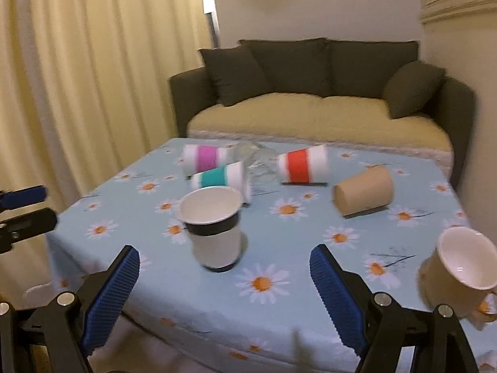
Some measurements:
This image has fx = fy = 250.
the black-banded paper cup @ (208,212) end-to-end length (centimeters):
10
